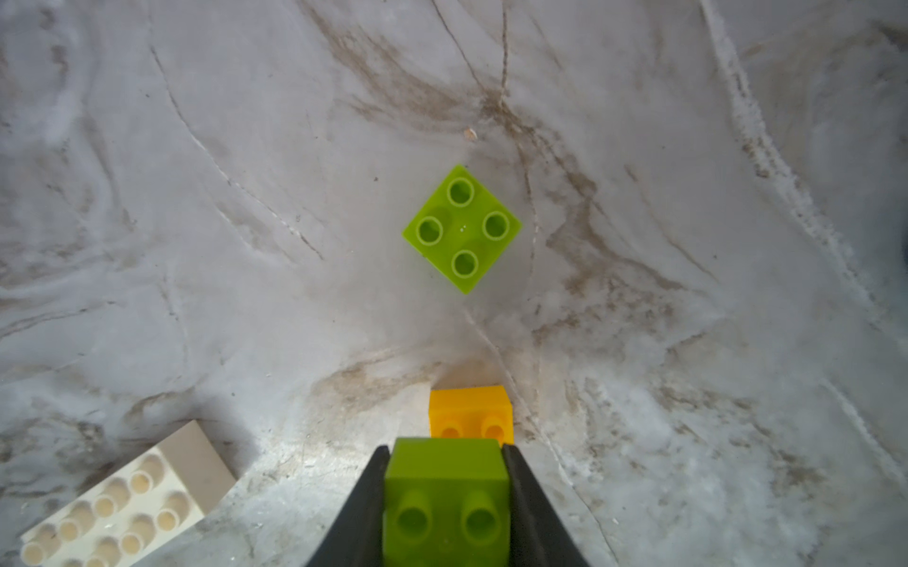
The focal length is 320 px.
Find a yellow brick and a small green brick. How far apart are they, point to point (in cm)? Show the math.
Yellow brick: at (468, 412), depth ≈ 11.7 cm
Small green brick: at (461, 229), depth ≈ 11.3 cm
Offset across the image ≈ 6.2 cm
Depth offset = 11.7 - 11.3 = 0.4 cm
Total distance = √(offset across the image² + depth offset²) = √(6.2² + 0.4²) = 6.2 cm
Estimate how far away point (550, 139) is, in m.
0.130
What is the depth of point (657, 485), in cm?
14.2
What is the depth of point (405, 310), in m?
0.134
